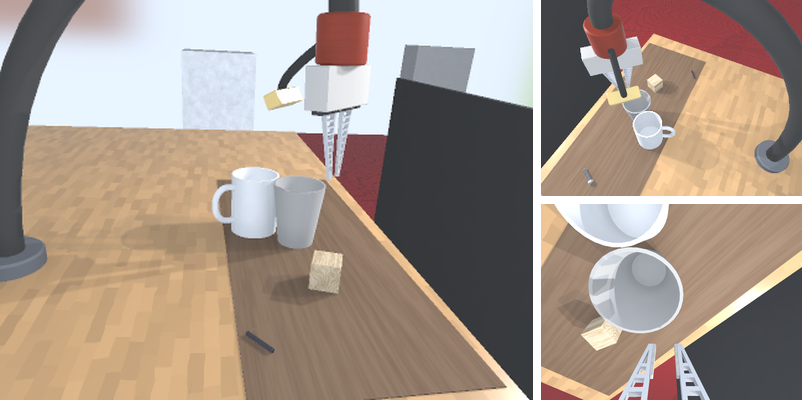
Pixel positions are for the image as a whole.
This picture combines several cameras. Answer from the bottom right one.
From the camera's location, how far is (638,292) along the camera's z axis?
18.8 cm

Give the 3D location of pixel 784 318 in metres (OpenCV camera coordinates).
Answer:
(0.439, 0.066, 0.525)

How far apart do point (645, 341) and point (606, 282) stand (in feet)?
0.550

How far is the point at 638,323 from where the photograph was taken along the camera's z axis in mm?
142

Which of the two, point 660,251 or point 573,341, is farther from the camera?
point 573,341

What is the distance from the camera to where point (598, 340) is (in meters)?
0.212

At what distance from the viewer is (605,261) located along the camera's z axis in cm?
10.4

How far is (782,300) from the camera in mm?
581

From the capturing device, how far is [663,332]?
25.9 cm

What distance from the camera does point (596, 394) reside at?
34.4cm

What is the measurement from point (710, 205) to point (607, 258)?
14.8cm

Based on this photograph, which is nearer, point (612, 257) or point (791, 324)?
point (612, 257)

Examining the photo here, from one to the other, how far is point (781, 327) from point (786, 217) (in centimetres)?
47.4

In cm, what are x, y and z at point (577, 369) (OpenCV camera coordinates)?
(-20.6, 14.8, 29.7)

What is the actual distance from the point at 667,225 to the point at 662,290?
0.279 ft

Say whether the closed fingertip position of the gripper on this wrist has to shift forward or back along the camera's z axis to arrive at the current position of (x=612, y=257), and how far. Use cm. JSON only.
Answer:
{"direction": "back", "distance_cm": 1.8}

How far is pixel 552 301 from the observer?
0.221 meters

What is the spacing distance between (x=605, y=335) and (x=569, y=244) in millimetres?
137

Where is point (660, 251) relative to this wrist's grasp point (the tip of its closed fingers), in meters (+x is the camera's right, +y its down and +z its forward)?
(-0.010, -0.112, 0.067)

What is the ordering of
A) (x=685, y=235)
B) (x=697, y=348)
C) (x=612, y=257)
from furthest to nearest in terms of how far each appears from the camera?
(x=697, y=348)
(x=685, y=235)
(x=612, y=257)

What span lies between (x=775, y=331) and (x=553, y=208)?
27.03 inches

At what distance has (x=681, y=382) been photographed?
0.090 meters

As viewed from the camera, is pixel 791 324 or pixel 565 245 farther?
pixel 791 324

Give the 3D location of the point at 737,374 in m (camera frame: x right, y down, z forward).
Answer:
(0.249, 0.276, 0.512)

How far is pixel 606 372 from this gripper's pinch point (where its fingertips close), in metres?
0.257

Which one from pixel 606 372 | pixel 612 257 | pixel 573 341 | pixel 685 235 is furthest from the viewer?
pixel 606 372

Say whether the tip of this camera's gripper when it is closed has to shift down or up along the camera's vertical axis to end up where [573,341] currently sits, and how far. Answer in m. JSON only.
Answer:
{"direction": "down", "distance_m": 0.037}
